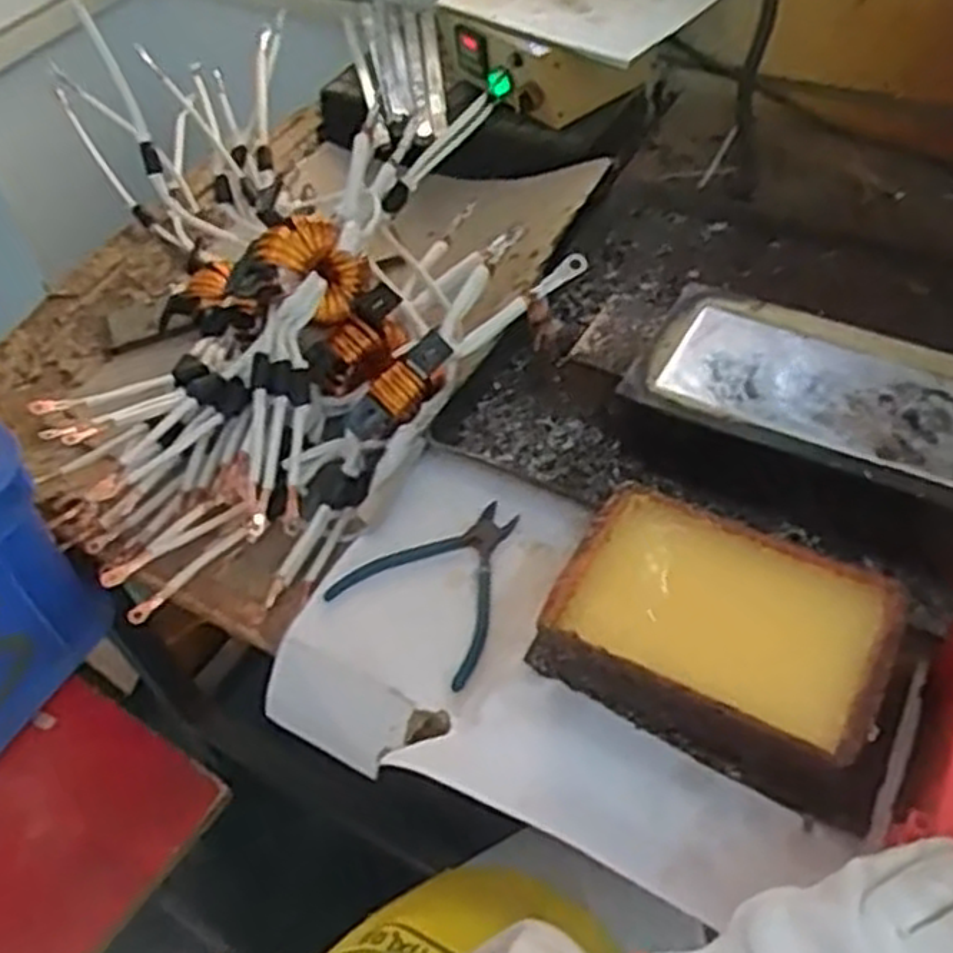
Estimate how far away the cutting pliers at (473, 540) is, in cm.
70.2
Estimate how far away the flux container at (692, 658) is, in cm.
62.1
